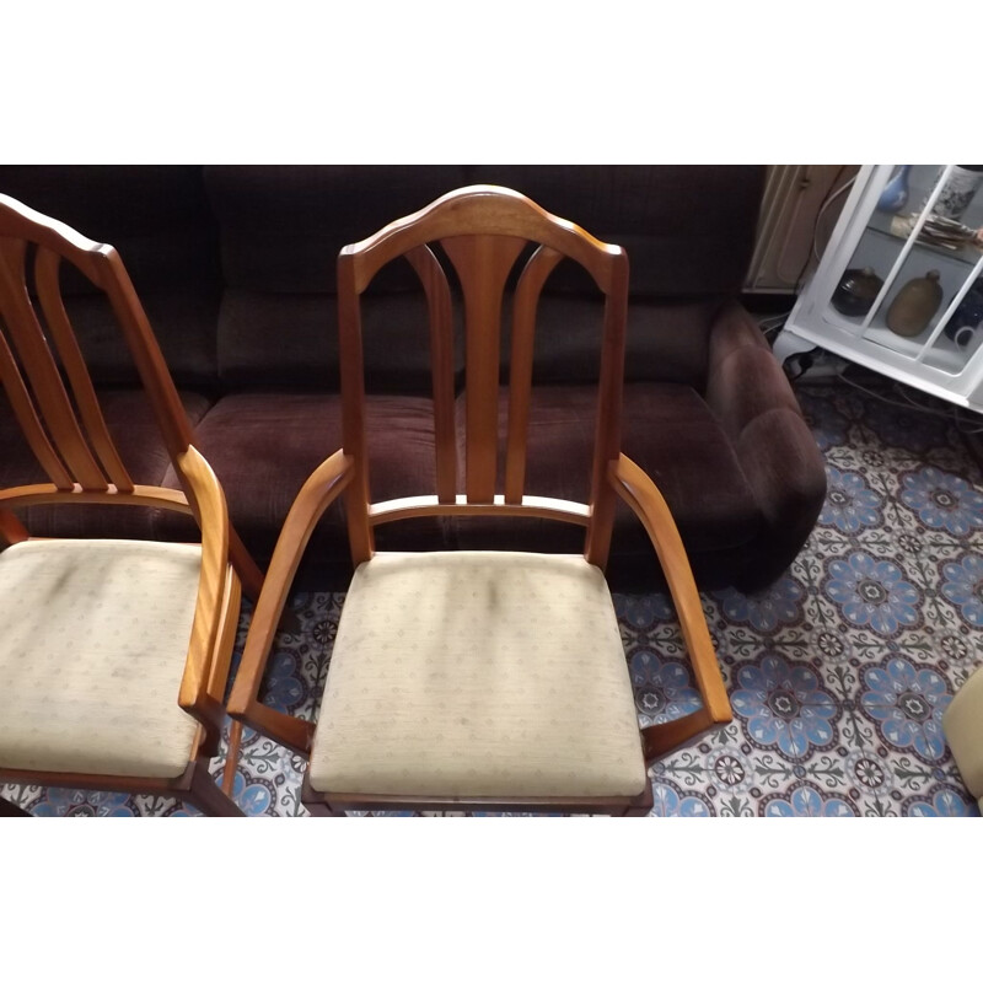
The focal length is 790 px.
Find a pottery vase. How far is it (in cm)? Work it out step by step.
Location: (916, 305)
Edges: (895, 333), (938, 270)
Apparent span = √((938 − 895)² + (333 − 270)²) = 76 px
Actual span ≈ 16.7 cm
Distance from the camera = focal length × actual span ÷ apparent span = 790 × 16.7 ÷ 76 = 173.6 cm
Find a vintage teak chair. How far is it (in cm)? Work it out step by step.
Location: (479, 618)
Edges: (474, 810), (484, 186)
Apparent span = √((484 − 474)² + (810 − 186)²) = 624 px
Actual span ≈ 78.8 cm
Distance from the camera = focal length × actual span ÷ apparent span = 790 × 78.8 ÷ 624 = 99.8 cm
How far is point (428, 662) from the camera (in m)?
1.034
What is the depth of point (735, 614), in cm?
153.7
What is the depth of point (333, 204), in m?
1.427
